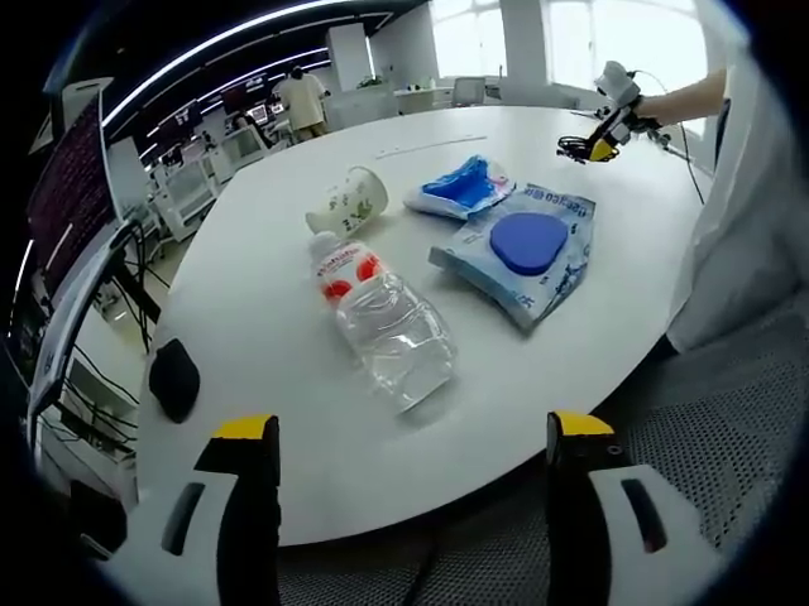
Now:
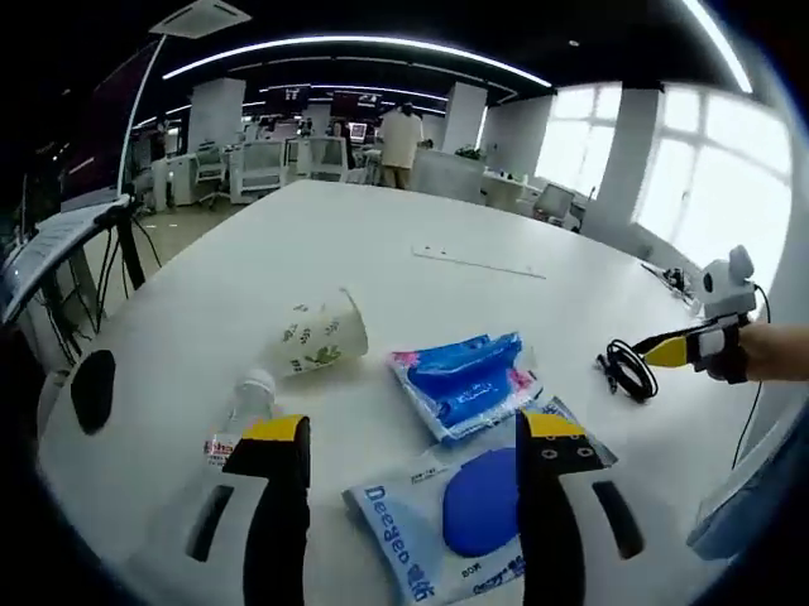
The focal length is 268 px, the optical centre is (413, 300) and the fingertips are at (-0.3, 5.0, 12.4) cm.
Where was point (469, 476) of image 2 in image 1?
[500, 231]
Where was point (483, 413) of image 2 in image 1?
[484, 200]
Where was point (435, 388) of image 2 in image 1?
[445, 194]
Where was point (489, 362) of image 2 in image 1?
[472, 175]
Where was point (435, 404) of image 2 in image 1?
[450, 200]
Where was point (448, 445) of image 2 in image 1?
[473, 220]
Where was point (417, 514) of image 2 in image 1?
[484, 260]
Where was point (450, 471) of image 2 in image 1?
[485, 236]
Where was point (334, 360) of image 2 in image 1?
[369, 215]
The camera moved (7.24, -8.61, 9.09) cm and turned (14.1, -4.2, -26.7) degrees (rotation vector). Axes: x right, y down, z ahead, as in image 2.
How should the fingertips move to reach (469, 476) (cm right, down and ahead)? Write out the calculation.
In image 1: (500, 231)
Lens distortion: too large to triangulate
Estimated depth ≈ 16.1 cm
Right of the camera ≈ 4.1 cm
Down from the camera ≈ 12.9 cm
From the fingertips = (right, down, depth) - fingertips = (4.1, 12.9, 16.1) - (-0.3, 5.0, 12.4) = (4.4, 7.9, 3.7) cm
If I closed now, would that point be between the fingertips? no
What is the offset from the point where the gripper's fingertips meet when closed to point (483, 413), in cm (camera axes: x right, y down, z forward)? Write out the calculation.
In image 1: (484, 200)
Lens distortion: too large to triangulate
Estimated depth ≈ 20.2 cm
Right of the camera ≈ 5.8 cm
Down from the camera ≈ 9.4 cm
From the fingertips = (right, down, depth) - fingertips = (5.8, 9.4, 20.2) - (-0.3, 5.0, 12.4) = (6.1, 4.4, 7.8) cm
If I closed now, would that point be between the fingertips? no
